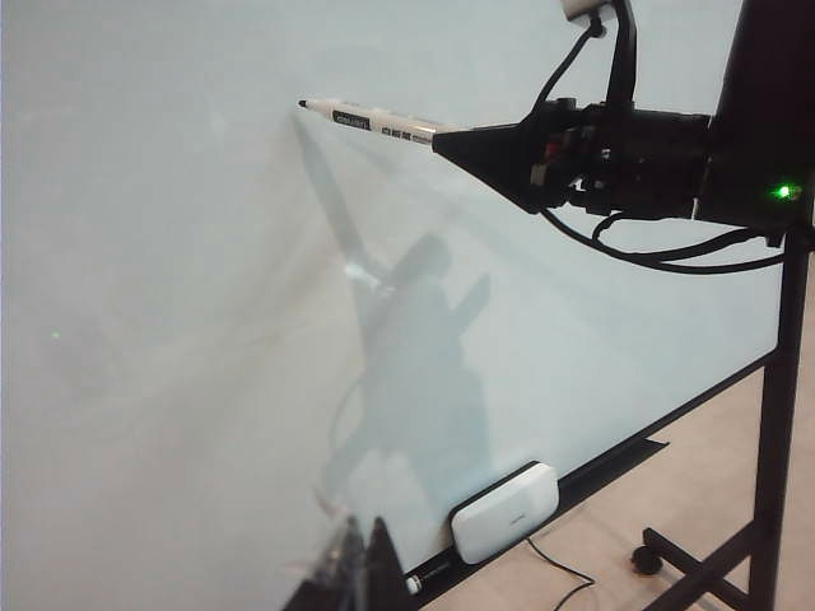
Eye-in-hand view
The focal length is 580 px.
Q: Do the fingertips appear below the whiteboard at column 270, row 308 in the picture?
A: Yes.
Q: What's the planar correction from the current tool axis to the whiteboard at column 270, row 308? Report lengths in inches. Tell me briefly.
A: You'd move 4.2 in to the left and 5.4 in down.
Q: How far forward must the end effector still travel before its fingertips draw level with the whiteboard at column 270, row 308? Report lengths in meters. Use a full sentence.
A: The gripper's remaining advance to be level with the whiteboard at column 270, row 308 is 0.323 m.
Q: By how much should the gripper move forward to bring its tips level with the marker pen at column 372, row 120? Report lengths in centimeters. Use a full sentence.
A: The approach-axis offset between the TCP and the marker pen at column 372, row 120 is 33.6 cm.
